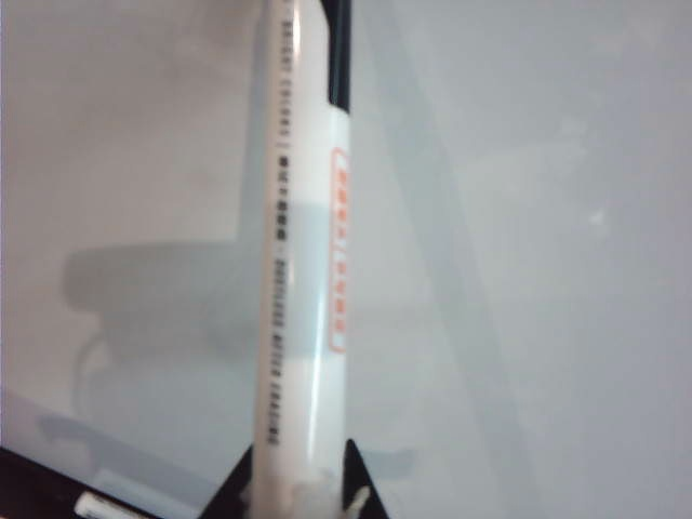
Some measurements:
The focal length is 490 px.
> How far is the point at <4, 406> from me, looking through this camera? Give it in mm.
Around 302mm.
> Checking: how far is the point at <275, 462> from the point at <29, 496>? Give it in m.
roughly 0.352m
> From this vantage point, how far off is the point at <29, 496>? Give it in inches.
Close to 13.1in.
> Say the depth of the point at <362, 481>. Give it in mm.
That's 86mm.
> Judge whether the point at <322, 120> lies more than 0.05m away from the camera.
yes
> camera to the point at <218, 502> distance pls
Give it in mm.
The camera is 80mm from the point at <218, 502>.
